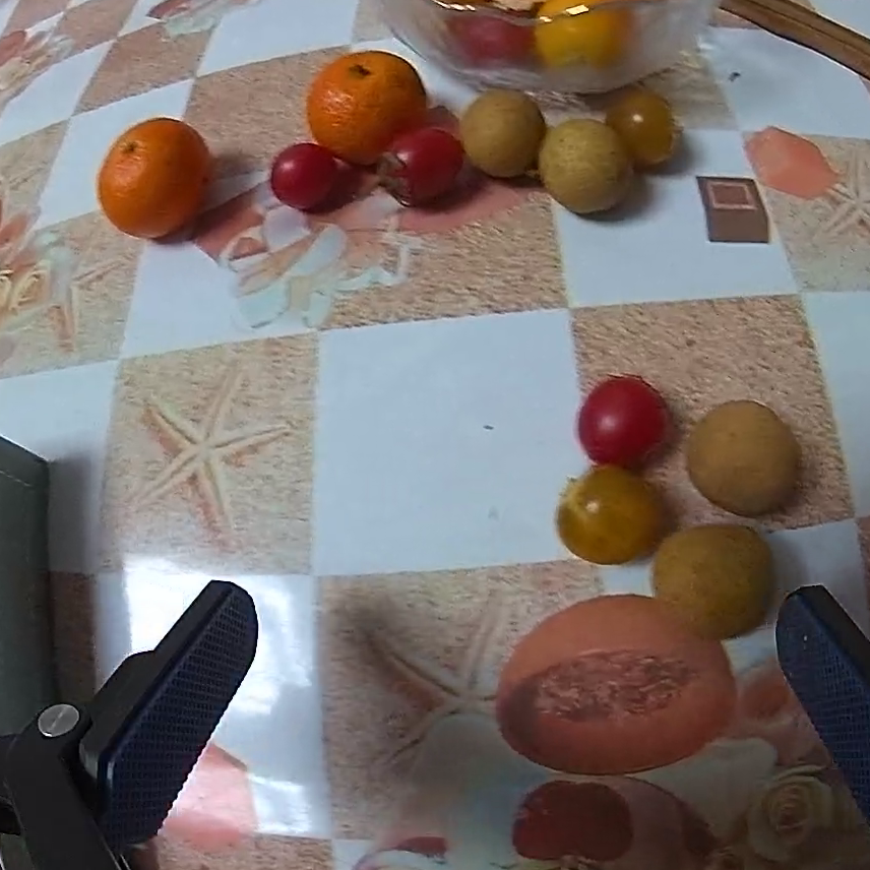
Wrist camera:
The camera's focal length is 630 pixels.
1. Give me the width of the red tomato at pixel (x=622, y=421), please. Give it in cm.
2.0 cm
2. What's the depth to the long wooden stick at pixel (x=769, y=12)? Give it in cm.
19.9 cm
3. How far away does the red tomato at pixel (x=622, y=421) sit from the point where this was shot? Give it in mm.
132 mm
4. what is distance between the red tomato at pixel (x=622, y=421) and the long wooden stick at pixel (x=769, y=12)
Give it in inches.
7.5 in
